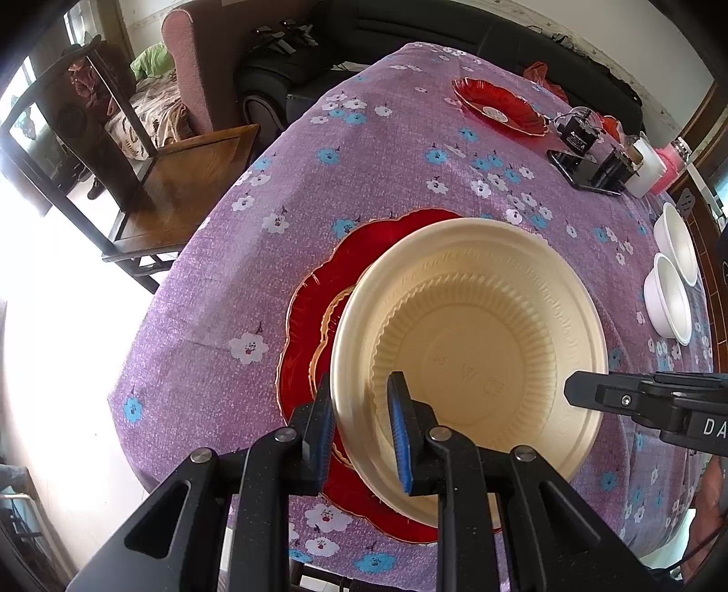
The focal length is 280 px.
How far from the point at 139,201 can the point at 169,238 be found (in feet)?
0.722

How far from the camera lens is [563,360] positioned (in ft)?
0.418

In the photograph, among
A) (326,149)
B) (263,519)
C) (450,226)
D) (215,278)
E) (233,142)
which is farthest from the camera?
(233,142)

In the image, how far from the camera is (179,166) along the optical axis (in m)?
0.591

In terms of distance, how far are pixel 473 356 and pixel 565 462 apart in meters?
0.081

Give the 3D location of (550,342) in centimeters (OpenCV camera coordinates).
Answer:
(10.9, 2.1, 13.5)

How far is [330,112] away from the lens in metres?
0.262

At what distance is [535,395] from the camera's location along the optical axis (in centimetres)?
13.5

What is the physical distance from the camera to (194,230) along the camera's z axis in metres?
0.518

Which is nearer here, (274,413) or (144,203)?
(274,413)

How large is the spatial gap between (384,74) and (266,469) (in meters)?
0.478

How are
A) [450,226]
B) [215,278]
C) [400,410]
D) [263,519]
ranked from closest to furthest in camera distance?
1. [263,519]
2. [400,410]
3. [450,226]
4. [215,278]

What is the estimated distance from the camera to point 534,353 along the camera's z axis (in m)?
0.141

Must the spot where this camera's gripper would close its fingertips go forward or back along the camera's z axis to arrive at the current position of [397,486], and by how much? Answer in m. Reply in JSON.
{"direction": "back", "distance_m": 0.039}

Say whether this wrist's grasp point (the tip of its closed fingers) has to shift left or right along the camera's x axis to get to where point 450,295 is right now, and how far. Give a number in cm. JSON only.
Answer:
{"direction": "right", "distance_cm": 4.8}

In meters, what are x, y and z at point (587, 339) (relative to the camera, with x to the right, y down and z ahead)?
(0.122, 0.018, 0.116)

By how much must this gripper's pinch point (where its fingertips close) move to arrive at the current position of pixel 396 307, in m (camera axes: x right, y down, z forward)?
(0.016, -0.034, 0.006)

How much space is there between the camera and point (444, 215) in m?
0.174

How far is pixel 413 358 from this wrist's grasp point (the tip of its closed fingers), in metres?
0.031

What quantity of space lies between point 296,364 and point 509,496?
11.2 centimetres

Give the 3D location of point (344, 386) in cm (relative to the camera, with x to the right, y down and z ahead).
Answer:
(-0.7, 3.0, 10.2)

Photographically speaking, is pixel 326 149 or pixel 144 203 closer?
pixel 326 149

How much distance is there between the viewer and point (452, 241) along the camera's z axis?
12.8 cm

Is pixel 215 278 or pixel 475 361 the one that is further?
pixel 215 278

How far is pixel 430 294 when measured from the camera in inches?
5.70

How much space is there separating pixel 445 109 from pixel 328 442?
0.397 meters

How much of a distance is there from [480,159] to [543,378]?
0.249 meters
